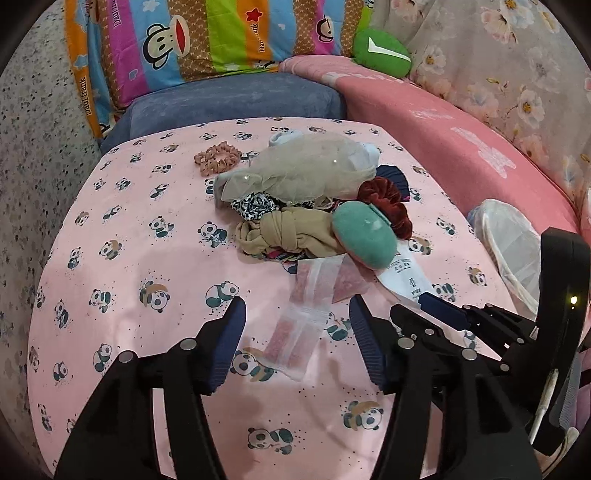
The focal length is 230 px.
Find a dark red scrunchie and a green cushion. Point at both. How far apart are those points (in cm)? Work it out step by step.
Dark red scrunchie: at (380, 192), depth ≈ 23.4 cm
Green cushion: at (362, 229), depth ≈ 19.8 cm
Offset across the image ≈ 5.4 cm
Depth offset = 23.4 - 19.8 = 3.6 cm
Straight-line distance = √(offset across the image² + depth offset²) = √(5.4² + 3.6²) = 6.5 cm
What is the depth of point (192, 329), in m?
0.174
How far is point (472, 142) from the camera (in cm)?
45.6
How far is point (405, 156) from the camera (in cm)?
40.3
